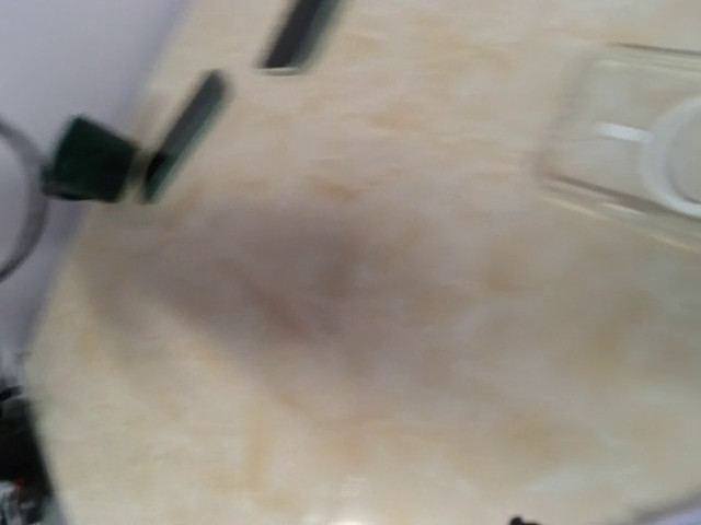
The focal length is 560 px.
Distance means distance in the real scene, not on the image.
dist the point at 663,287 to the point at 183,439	326 mm
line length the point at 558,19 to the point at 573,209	114 mm
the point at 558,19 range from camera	272 mm
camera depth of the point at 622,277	207 mm
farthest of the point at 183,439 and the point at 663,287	the point at 183,439
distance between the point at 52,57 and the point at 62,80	35 mm
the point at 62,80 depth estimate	703 mm
